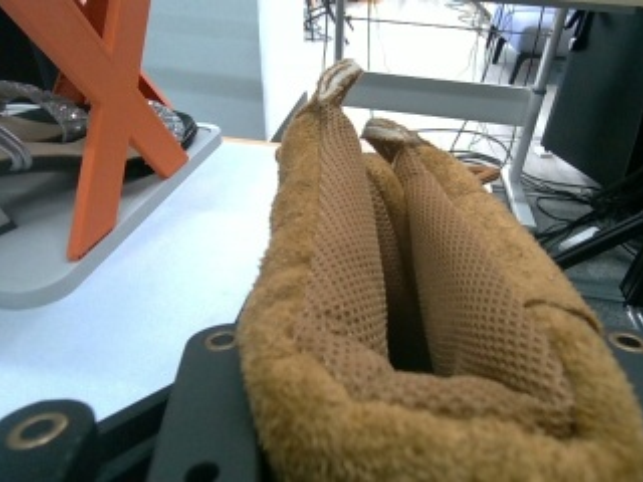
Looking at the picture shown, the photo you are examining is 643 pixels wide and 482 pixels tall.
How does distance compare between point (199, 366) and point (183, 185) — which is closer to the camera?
point (199, 366)

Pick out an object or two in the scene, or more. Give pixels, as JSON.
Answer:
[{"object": "boot", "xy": [416, 302]}]

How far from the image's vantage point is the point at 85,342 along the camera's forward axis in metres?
0.23

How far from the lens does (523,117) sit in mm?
1573

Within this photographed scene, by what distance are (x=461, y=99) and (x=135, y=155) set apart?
148.7 centimetres

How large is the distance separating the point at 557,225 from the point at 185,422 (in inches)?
63.68

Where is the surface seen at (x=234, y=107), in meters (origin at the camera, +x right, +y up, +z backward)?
(-0.334, 0.519, -1.725)

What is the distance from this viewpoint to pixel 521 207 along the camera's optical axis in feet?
4.92

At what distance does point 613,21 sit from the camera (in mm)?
1319

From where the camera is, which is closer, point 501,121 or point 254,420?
point 254,420

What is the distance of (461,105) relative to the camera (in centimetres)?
160.9

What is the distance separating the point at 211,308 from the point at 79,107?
29.8 cm

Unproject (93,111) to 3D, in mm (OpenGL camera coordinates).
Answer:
(-133, 76, -267)

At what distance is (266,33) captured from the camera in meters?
1.62

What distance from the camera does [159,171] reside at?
1.125 feet

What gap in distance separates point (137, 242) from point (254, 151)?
15.9 centimetres

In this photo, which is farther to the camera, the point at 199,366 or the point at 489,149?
the point at 489,149

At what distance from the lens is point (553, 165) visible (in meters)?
1.80
